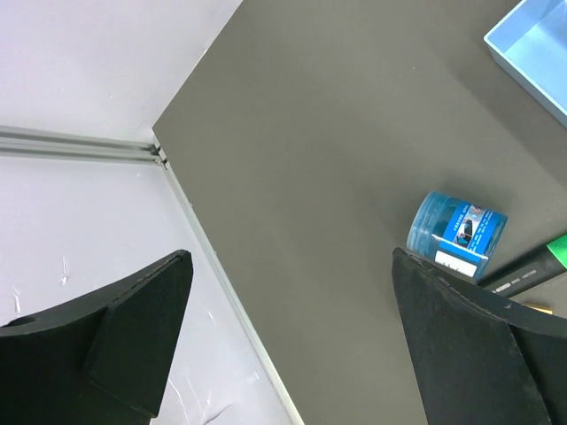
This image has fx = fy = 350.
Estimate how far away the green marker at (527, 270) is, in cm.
31.6
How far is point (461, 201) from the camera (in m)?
0.325
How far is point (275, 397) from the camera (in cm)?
56.3
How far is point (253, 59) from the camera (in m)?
0.496
